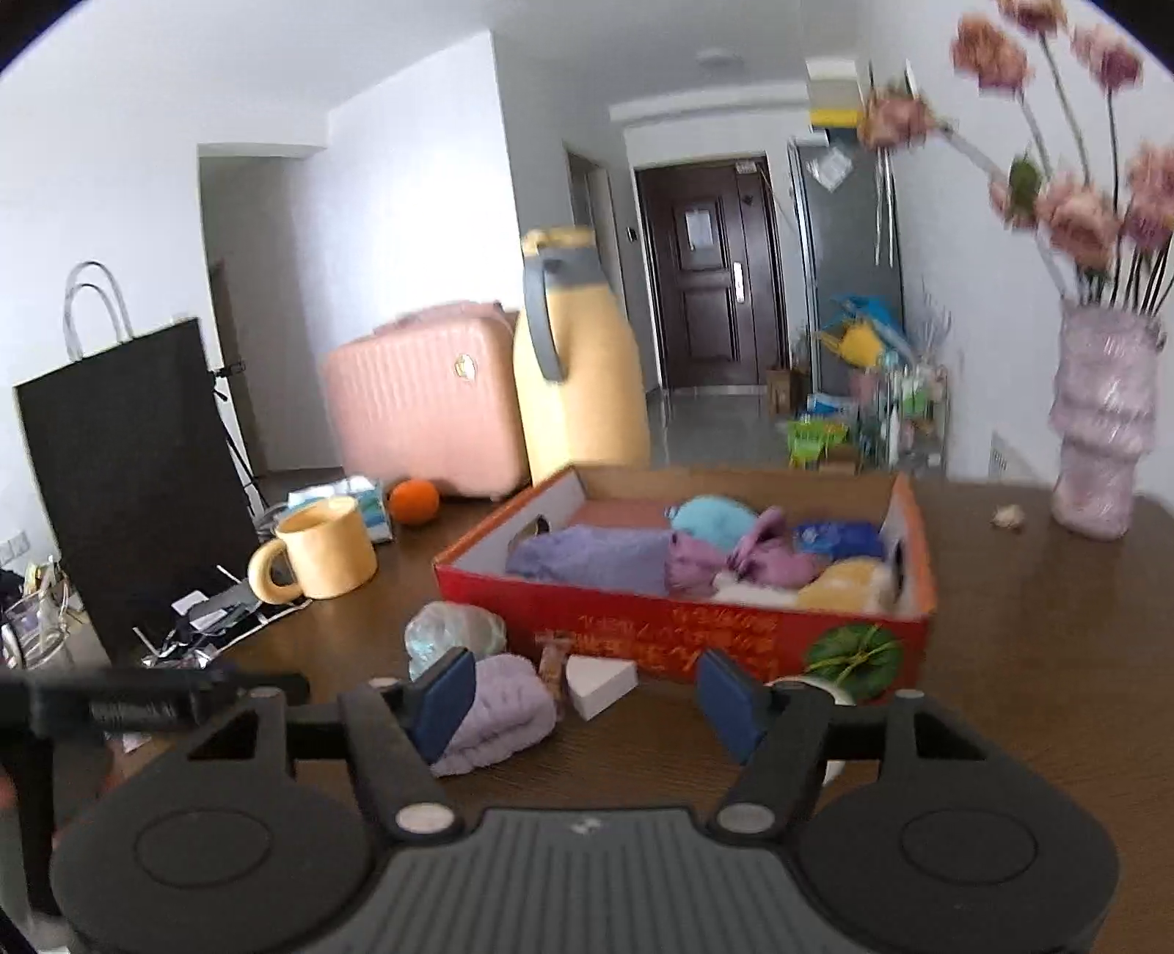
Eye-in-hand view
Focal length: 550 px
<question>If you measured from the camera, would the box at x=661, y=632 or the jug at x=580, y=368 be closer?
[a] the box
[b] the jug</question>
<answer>a</answer>
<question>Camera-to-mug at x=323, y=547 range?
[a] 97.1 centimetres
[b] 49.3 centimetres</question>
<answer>b</answer>
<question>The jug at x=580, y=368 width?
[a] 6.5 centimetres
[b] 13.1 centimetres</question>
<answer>b</answer>
